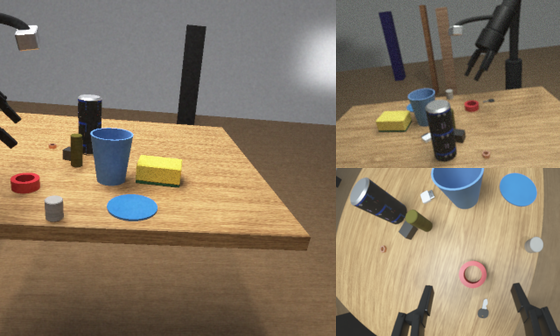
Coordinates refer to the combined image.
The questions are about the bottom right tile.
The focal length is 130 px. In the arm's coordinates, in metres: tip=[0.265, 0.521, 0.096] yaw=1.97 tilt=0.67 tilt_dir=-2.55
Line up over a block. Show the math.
Block: at (408, 230)
Going straight down, the gripper lands at: (477, 276)
Error right in the image ≈ -0.136 m
Error up in the image ≈ 0.090 m
Image right, in the arm's axes = (cos(yaw), sin(yaw)) = (cos(1.97), sin(1.97)) = (-0.389, 0.921)
Image up, in the arm's axes = (-sin(yaw), cos(yaw)) = (-0.921, -0.389)
Move = error right × image right + error up × image up = -0.136 × (-0.389, 0.921) + 0.090 × (-0.921, -0.389) = (-0.030, -0.160) m
Target = tip + move = (0.265, 0.521) + (-0.030, -0.160) = (0.235, 0.361) m
Distance to move = √((-0.030)² + (-0.160)²) = 0.163 m
Lined up before moving (within 0.02 m)? 0.163 ≥ 0.02, so no
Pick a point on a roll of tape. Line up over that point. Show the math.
Roll of tape: at (469, 283)
Going straight down, the gripper lands at: (477, 276)
Error right in the image ≈ -0.013 m
Error up in the image ≈ -0.008 m
Image right, in the arm's axes = (cos(yaw), sin(yaw)) = (cos(1.97), sin(1.97)) = (-0.389, 0.921)
Image up, in the arm's axes = (-sin(yaw), cos(yaw)) = (-0.921, -0.389)
Move = error right × image right + error up × image up = -0.013 × (-0.389, 0.921) + (-0.008) × (-0.921, -0.389) = (0.012, -0.009) m
Target = tip + move = (0.265, 0.521) + (0.012, -0.009) = (0.277, 0.512) m
Distance to move = √(0.012² + (-0.009)²) = 0.015 m
Lined up before moving (within 0.02 m)? 0.015 < 0.02, so yes
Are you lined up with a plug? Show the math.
Plug: at (427, 196)
Going straight down, the gripper lands at: (477, 276)
Error right in the image ≈ -0.105 m
Error up in the image ≈ 0.169 m
Image right, in the arm's axes = (cos(yaw), sin(yaw)) = (cos(1.97), sin(1.97)) = (-0.389, 0.921)
Image up, in the arm's axes = (-sin(yaw), cos(yaw)) = (-0.921, -0.389)
Move = error right × image right + error up × image up = -0.105 × (-0.389, 0.921) + 0.169 × (-0.921, -0.389) = (-0.115, -0.162) m
Target = tip + move = (0.265, 0.521) + (-0.115, -0.162) = (0.150, 0.359) m
Distance to move = √((-0.115)² + (-0.162)²) = 0.199 m
Lined up (within 0.02 m)? 0.199 ≥ 0.02, so no
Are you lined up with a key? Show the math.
Key: at (483, 310)
Going straight down, the gripper lands at: (477, 276)
Error right in the image ≈ 0.012 m
Error up in the image ≈ -0.067 m
Image right, in the arm's axes = (cos(yaw), sin(yaw)) = (cos(1.97), sin(1.97)) = (-0.389, 0.921)
Image up, in the arm's axes = (-sin(yaw), cos(yaw)) = (-0.921, -0.389)
Move = error right × image right + error up × image up = 0.012 × (-0.389, 0.921) + (-0.067) × (-0.921, -0.389) = (0.057, 0.037) m
Target = tip + move = (0.265, 0.521) + (0.057, 0.037) = (0.322, 0.558) m
Distance to move = √(0.057² + 0.037²) = 0.068 m
Lined up (within 0.02 m)? 0.068 ≥ 0.02, so no
